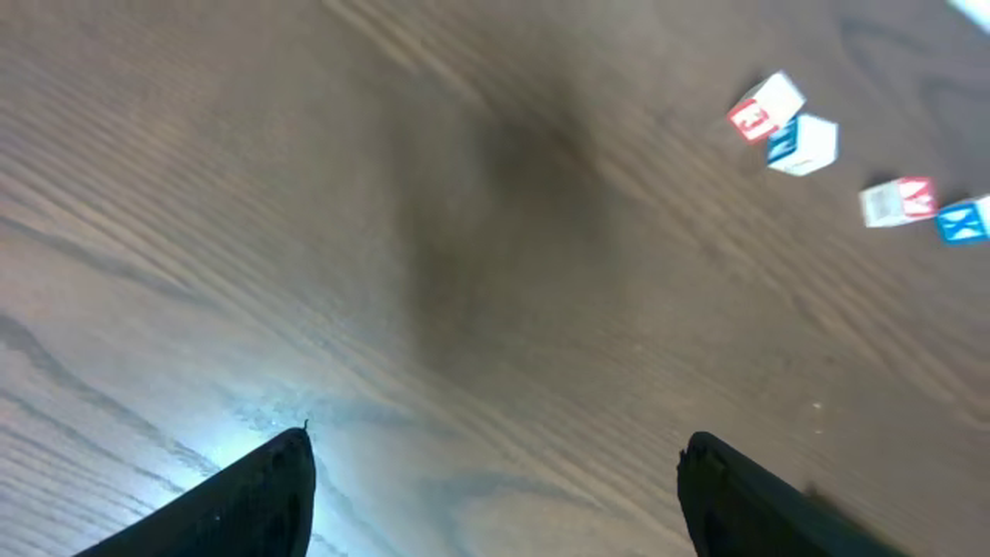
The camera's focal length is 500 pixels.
what's the forward distance to the ball block at <899, 201> from the fingertips along the gripper's pointing direction
27.7 cm
Compute the lateral displacement of the ball block at <899, 201> from the center of the fingertips.
right 29.0 cm
